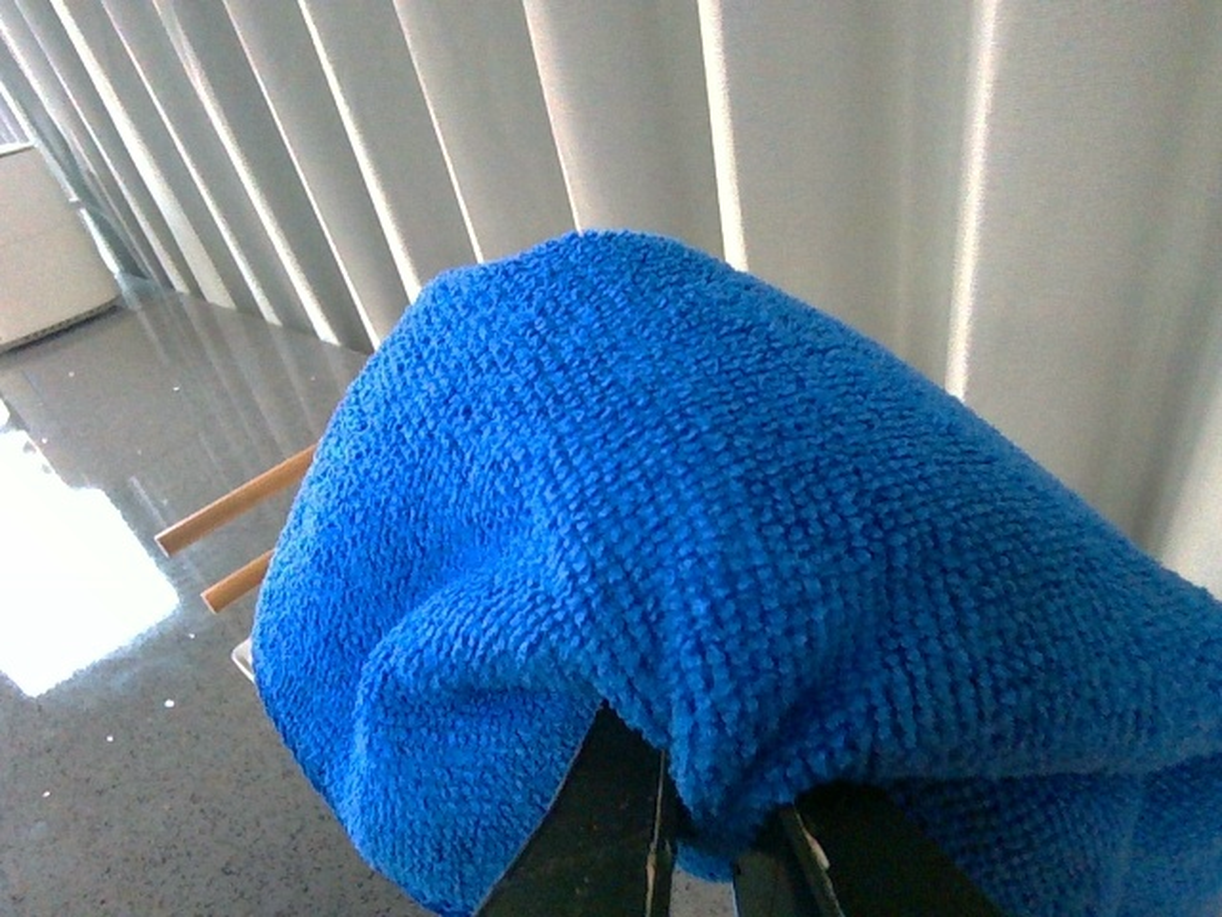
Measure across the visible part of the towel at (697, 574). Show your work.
Actual size ≈ 12.2 cm
Endpoints: (270, 573), (1177, 576)
Apparent size = √((1177 - 270)² + (576 - 573)²) = 907 px
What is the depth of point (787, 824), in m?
0.06
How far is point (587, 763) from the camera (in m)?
0.07
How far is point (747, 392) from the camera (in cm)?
7.9
